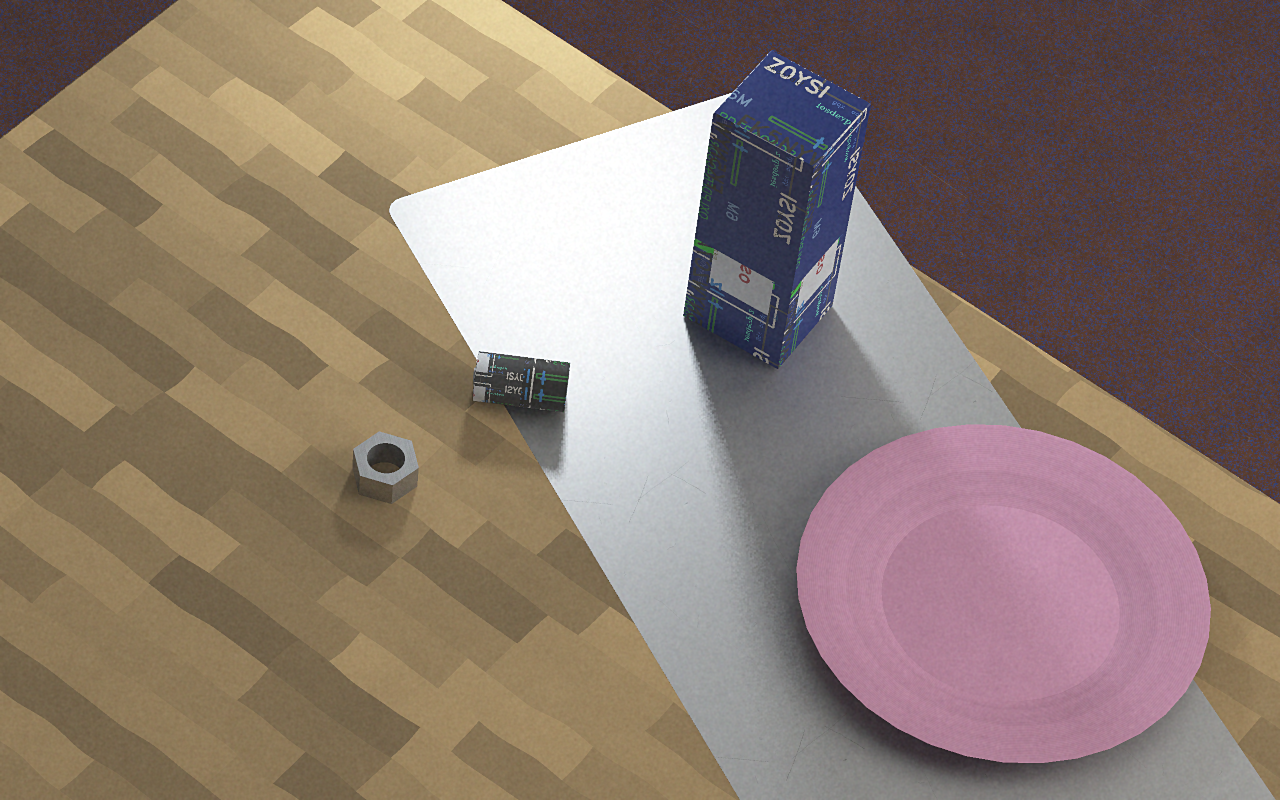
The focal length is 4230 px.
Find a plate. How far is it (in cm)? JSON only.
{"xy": [1003, 593], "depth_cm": 271.9}
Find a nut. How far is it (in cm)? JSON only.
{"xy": [387, 453], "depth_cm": 274.0}
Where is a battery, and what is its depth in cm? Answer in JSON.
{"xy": [521, 381], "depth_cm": 276.1}
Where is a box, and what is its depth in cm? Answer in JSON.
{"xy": [775, 208], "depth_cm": 271.4}
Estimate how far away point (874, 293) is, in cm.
287.3
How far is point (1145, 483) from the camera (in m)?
2.791
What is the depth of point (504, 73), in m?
2.970
